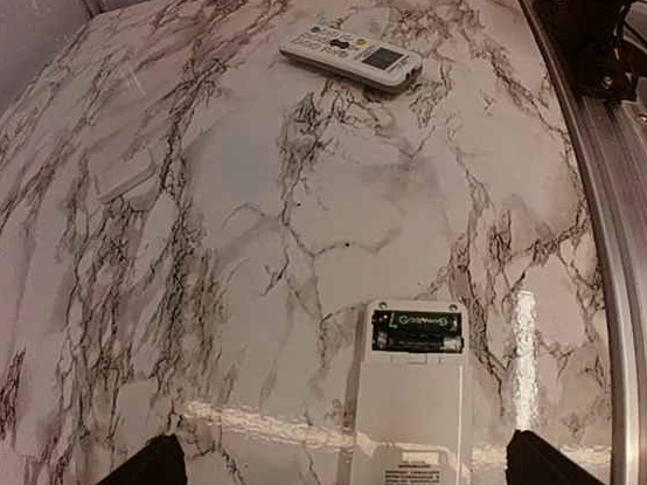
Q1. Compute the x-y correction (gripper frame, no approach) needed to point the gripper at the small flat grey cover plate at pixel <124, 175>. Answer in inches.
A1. The in-plane displacement from the gripper axis to the small flat grey cover plate at pixel <124, 175> amounts to 7.1 in left and 1.2 in up.

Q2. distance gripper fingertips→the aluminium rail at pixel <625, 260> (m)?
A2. Around 0.221 m, I'd say.

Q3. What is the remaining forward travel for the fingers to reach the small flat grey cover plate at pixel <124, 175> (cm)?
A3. The small flat grey cover plate at pixel <124, 175> is 22.4 cm ahead.

